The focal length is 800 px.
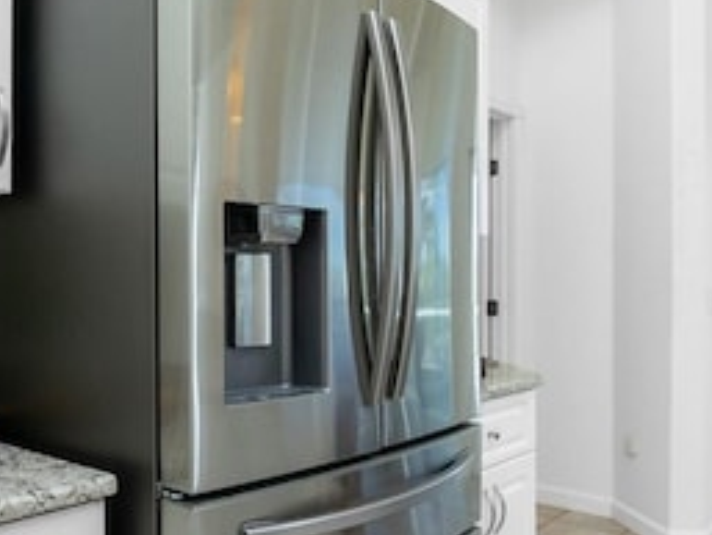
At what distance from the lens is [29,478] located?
49.0 inches

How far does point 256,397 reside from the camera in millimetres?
1376

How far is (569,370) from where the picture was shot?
15.2ft

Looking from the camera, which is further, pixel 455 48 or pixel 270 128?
pixel 455 48

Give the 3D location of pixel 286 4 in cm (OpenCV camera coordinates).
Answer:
(-12, -45, 138)

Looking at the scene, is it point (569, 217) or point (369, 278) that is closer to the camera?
point (369, 278)

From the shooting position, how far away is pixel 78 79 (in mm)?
1412

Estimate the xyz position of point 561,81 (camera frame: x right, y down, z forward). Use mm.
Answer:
(1105, -1029, 4721)

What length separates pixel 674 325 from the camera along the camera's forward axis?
4.03 meters

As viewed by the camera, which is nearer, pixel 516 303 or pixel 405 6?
pixel 405 6

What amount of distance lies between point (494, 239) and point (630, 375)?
1.04 meters

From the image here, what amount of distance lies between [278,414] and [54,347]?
1.46 ft

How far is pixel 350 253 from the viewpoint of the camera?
1478 mm

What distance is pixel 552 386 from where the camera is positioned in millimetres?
4695

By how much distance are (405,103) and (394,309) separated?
15.6 inches

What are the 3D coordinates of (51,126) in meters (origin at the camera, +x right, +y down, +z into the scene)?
(-0.58, -0.27, 1.46)

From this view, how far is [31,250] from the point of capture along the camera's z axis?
1.47 meters

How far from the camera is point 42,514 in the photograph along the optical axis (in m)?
1.17

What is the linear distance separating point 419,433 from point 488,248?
3.24 meters

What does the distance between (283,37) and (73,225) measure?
1.64 feet

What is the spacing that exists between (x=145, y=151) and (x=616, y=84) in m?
3.72

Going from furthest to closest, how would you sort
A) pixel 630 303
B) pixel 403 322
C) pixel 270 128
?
pixel 630 303
pixel 403 322
pixel 270 128

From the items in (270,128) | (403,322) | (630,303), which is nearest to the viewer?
(270,128)
